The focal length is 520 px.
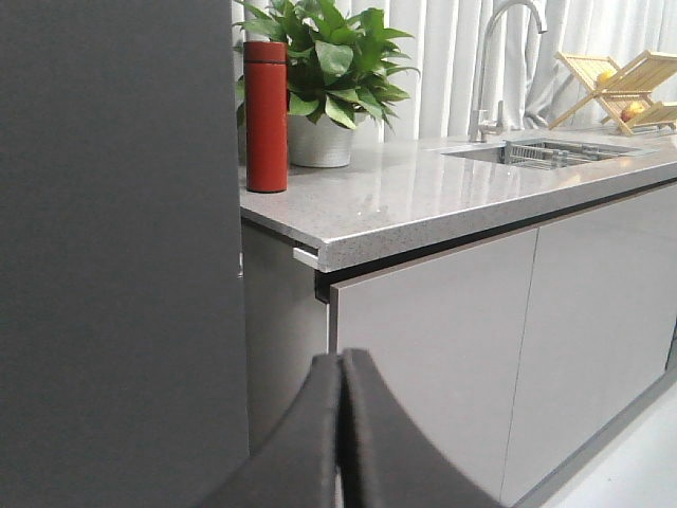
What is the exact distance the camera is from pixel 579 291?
3.796ft

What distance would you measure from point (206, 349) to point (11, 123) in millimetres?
264

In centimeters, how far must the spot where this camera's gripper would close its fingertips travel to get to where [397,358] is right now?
69.7

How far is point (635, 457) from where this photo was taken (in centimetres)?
162.8

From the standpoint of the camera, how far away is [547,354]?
114.0 cm

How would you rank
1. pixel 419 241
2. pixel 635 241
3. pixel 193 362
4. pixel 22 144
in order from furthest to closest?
1. pixel 635 241
2. pixel 419 241
3. pixel 193 362
4. pixel 22 144

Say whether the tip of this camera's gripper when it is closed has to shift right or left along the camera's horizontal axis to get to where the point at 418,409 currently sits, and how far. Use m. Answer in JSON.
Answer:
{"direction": "right", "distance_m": 0.126}

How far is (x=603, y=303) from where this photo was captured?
4.166 ft

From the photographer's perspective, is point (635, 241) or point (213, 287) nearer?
point (213, 287)

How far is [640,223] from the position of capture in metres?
1.285

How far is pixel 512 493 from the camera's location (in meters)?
1.217

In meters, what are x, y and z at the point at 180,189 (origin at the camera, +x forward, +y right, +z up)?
(0.456, -0.143, 0.047)

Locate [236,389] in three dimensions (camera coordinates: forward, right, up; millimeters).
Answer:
(554, -113, -156)

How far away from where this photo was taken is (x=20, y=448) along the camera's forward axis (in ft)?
1.382

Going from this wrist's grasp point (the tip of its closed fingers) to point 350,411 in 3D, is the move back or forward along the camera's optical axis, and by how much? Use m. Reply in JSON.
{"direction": "back", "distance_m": 0.029}

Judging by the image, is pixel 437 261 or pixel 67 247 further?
pixel 437 261

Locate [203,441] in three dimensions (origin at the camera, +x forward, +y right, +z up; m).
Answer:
(0.542, -0.144, -0.206)

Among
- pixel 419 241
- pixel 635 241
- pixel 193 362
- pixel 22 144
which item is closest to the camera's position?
pixel 22 144

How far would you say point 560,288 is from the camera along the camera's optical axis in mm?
1093

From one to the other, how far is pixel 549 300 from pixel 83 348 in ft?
2.972

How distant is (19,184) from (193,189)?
0.135 meters

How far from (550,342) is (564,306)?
0.275 ft

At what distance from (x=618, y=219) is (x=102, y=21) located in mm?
1146

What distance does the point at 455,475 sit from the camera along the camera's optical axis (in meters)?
0.069

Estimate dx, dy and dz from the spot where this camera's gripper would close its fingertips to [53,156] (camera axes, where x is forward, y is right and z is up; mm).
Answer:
(261, -210, 95)

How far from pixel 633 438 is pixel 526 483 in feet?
2.246

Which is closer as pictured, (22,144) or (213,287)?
(22,144)
